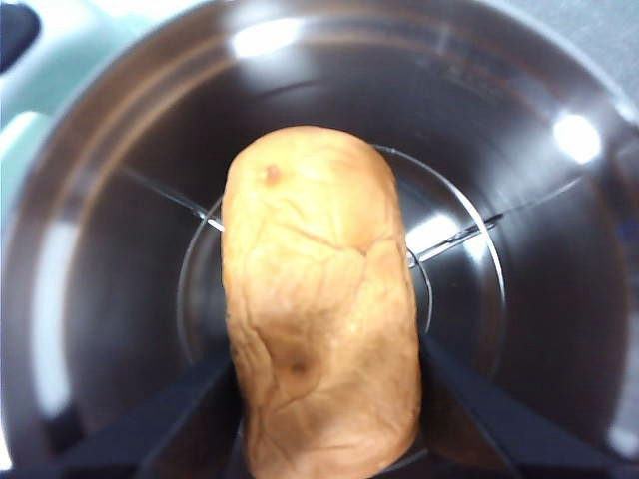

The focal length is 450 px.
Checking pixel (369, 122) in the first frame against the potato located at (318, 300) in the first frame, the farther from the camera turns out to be pixel (369, 122) in the first frame.
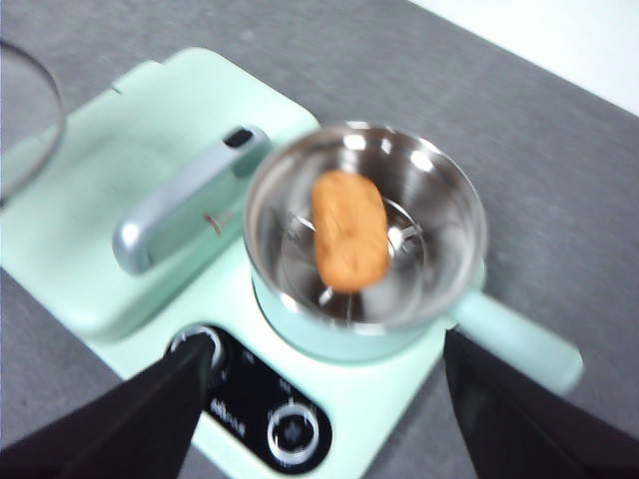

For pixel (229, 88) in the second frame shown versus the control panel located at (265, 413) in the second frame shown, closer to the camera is the control panel located at (265, 413) in the second frame shown.
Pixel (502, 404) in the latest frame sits 0.09 m from the camera.
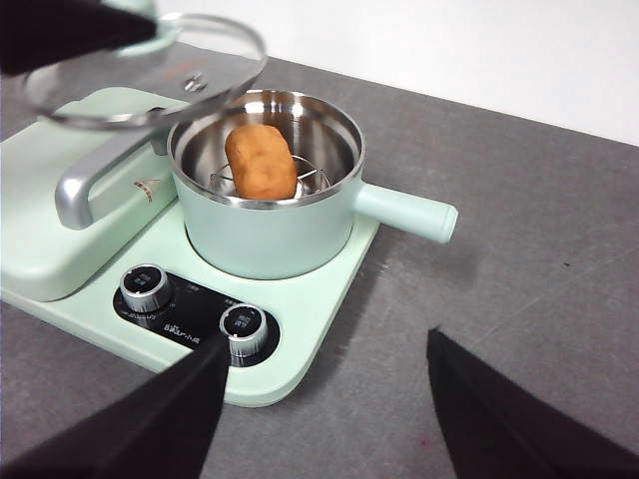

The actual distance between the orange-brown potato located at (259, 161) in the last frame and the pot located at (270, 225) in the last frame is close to 0.06 m.
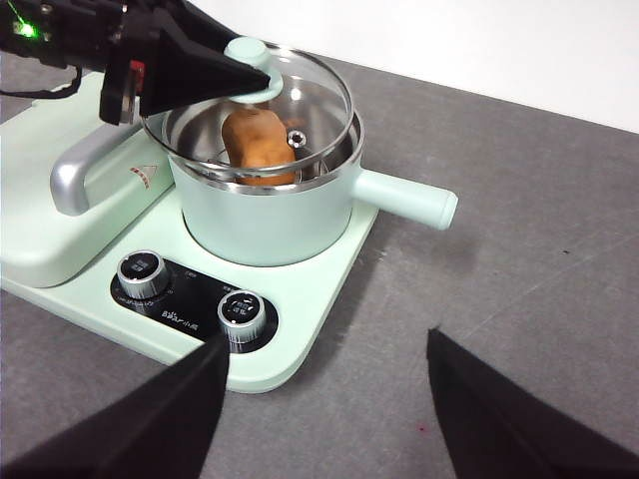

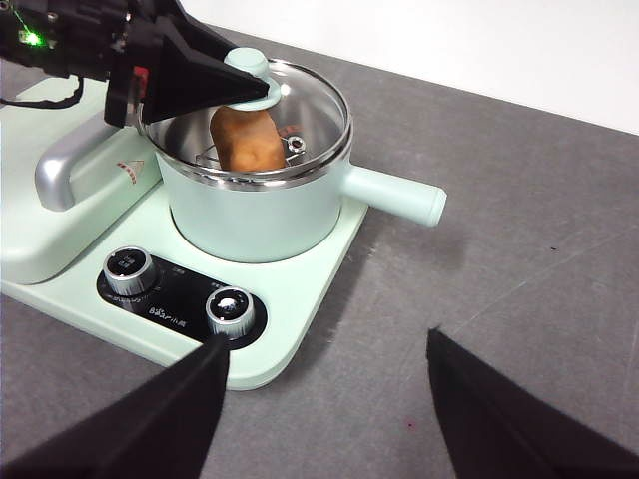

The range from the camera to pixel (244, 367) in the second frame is 0.33 m.
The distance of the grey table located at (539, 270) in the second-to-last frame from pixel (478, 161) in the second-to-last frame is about 0.19 m.
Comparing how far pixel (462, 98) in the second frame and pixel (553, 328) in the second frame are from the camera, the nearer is pixel (553, 328) in the second frame.
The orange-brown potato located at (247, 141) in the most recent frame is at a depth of 0.35 m.
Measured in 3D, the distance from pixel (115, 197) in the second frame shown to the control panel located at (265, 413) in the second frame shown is 0.20 m.
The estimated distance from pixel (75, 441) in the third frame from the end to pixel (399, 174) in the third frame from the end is 0.55 m.
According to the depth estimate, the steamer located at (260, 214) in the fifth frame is 0.33 m from the camera.
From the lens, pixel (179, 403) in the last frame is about 0.09 m away.
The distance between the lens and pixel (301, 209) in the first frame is 0.10 m.
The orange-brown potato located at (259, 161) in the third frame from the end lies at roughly 0.36 m from the camera.
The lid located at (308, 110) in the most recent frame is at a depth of 0.39 m.
